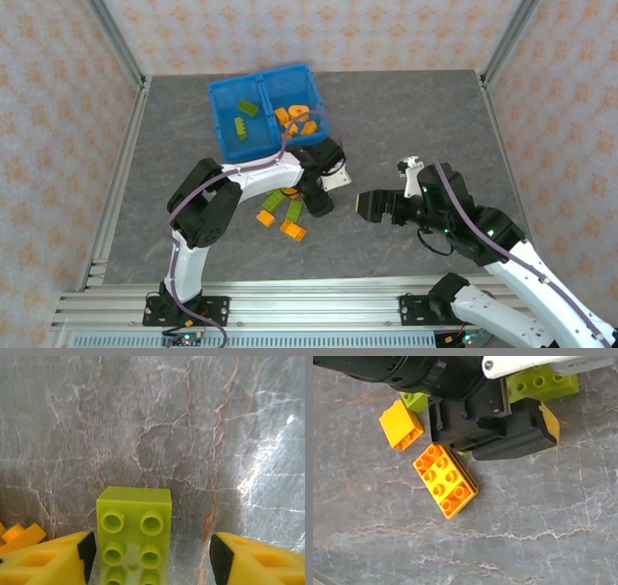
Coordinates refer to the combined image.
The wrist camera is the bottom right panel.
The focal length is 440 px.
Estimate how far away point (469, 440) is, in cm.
28.3
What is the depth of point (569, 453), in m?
0.336
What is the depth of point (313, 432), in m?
0.510
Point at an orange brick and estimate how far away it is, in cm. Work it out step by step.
Position in the image: (444, 480)
Endpoints: (428, 489), (463, 466)
Apparent span = √((463 - 428)² + (489 - 466)²) = 42 px
Real span ≈ 3.6 cm
Depth = focal length · real span / apparent span = 440 · 3.6 / 42 = 37.7 cm
